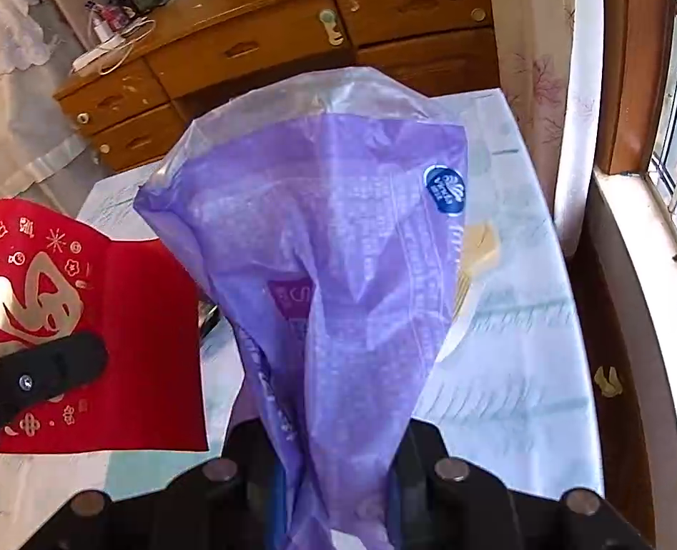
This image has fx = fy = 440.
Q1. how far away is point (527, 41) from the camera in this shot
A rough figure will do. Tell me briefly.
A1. It's 0.63 m away.

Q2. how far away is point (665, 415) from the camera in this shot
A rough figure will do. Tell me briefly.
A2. It's 0.55 m away.

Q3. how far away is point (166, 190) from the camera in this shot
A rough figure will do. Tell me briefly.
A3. It's 0.09 m away.

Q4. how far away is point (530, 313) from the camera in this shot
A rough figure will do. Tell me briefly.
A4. It's 0.32 m away.

